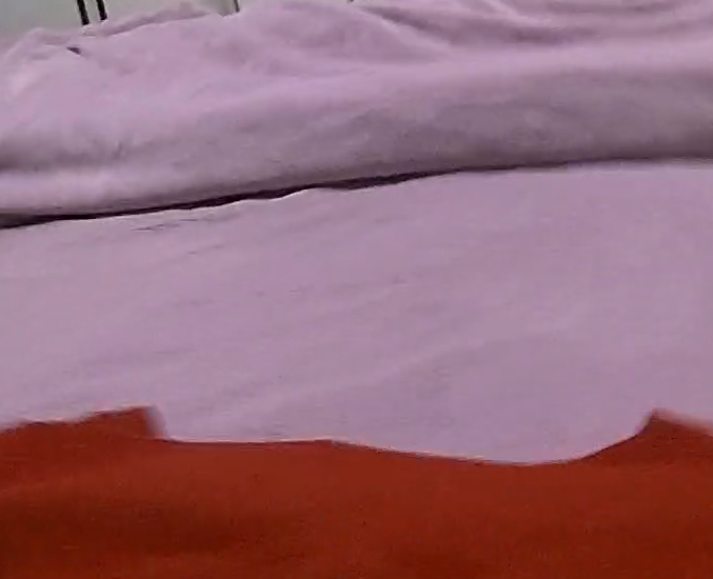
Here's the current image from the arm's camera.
point x=635, y=125 observed depth:
50.8cm.
depth excess of point x=402, y=105 over point x=483, y=243:
12.8cm.
point x=548, y=221 depth:
43.4cm.
distance to point x=214, y=177 minus distance to point x=238, y=504:
39.1cm.
distance between point x=483, y=243 and point x=214, y=177:
23.7cm.
point x=591, y=170 distance from lens:
50.8cm.
